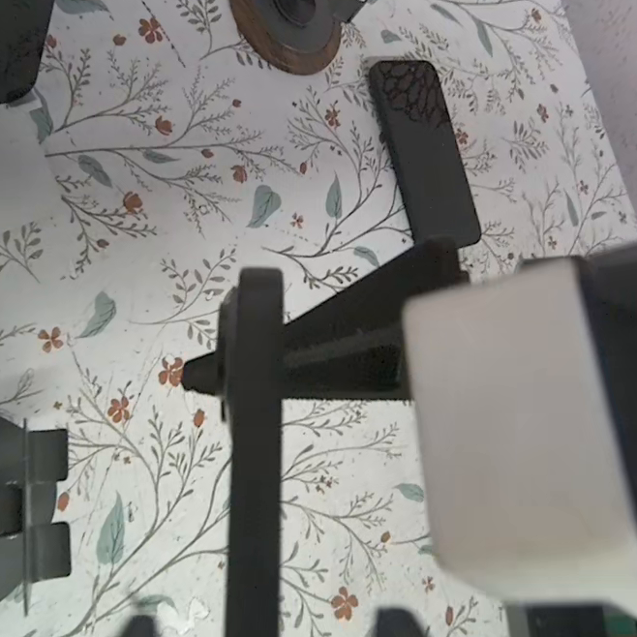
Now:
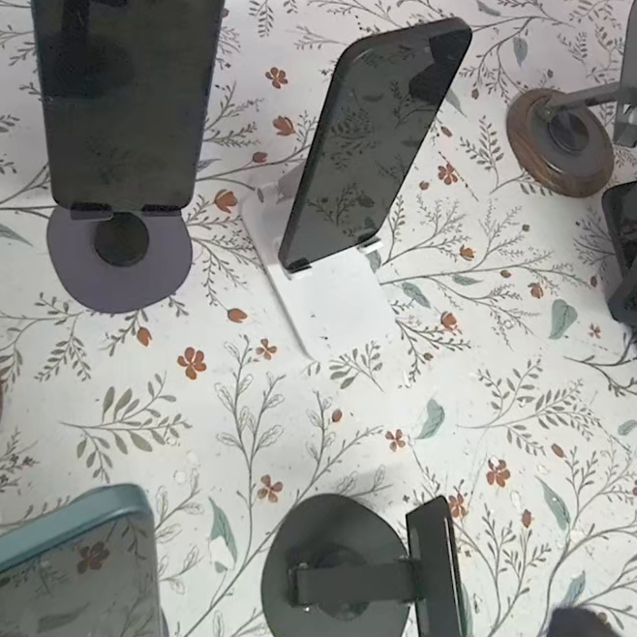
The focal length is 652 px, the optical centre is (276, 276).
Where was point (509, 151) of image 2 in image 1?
[228, 13]
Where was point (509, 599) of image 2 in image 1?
[169, 503]
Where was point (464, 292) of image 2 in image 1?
[155, 171]
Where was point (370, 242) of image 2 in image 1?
[24, 99]
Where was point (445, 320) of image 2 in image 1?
[129, 202]
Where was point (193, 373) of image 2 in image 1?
out of view
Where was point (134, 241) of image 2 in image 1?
out of view
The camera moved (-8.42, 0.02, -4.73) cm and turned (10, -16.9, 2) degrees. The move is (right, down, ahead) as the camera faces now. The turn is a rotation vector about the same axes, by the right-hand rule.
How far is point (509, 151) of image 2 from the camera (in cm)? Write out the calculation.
Match in image 1: (228, 13)
Lens distortion: small, but non-square pixels can throw off triangulation
Depth: about 50.7 cm
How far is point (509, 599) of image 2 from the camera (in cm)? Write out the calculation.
Match in image 1: (169, 503)
Lens distortion: small, but non-square pixels can throw off triangulation
Depth: about 37.1 cm
